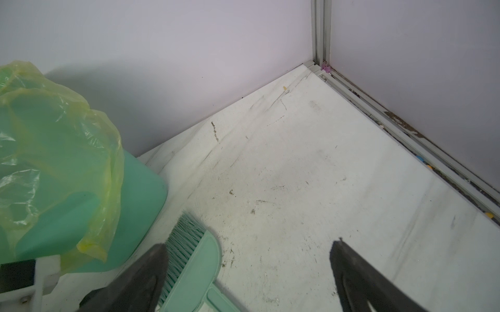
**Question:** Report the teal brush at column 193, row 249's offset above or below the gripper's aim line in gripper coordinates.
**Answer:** 186 millimeters down.

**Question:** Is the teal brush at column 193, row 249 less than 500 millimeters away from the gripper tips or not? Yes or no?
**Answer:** Yes.

